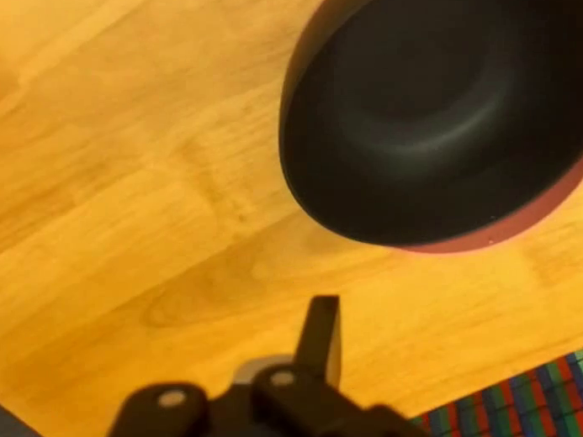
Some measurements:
How far from the camera would you say the black bowl at [439, 97] is? Roughly is fine.
I'd estimate 37 centimeters.
Tell me the distance between the camera and the pink bowl at [522, 220]. Roughly is fine.
The depth is 35 centimeters.
From this vantage point, how far off is point [230, 2]? Roughly is fine.
36 centimeters.
Is the gap between the camera and point [537, 112] smaller than 25 centimeters? Yes or no?
no
